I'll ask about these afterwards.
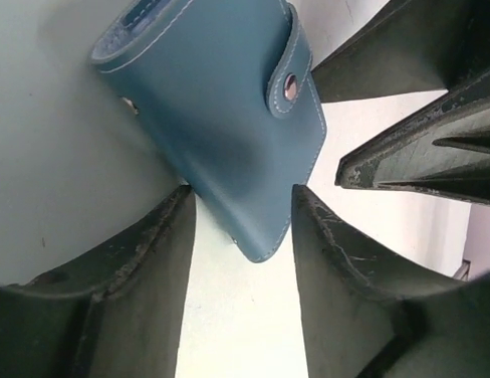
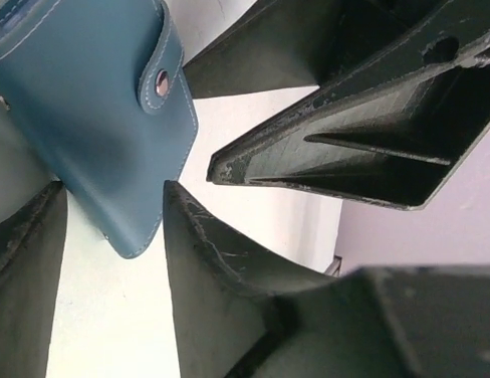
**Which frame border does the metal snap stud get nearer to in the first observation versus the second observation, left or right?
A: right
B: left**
A: right

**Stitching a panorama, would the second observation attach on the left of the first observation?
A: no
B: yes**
A: no

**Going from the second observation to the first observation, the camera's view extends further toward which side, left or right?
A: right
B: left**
B: left

